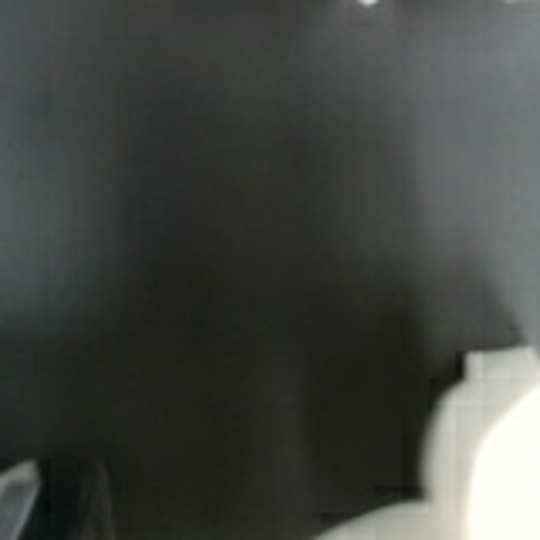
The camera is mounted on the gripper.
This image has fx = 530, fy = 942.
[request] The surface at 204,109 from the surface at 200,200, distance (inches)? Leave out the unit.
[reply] 0.6
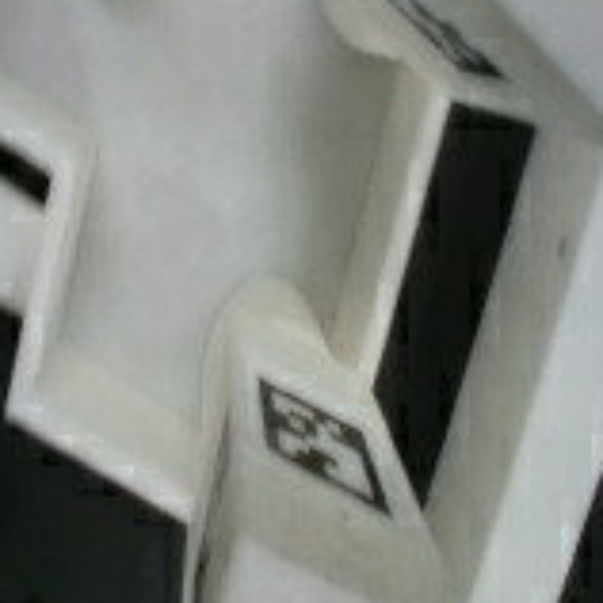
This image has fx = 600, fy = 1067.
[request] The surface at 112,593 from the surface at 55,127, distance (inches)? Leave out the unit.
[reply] 2.9
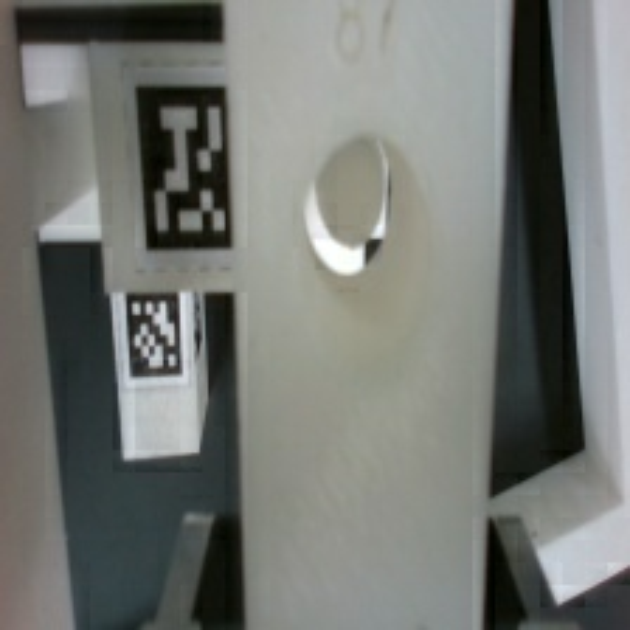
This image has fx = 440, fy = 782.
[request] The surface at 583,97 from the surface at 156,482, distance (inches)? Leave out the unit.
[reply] 8.4
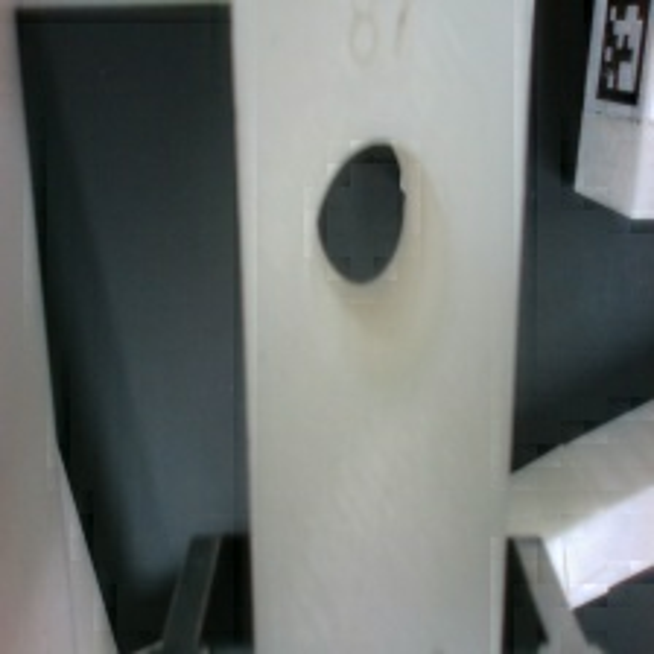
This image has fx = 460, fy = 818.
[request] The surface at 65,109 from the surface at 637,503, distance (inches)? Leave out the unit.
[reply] 8.8
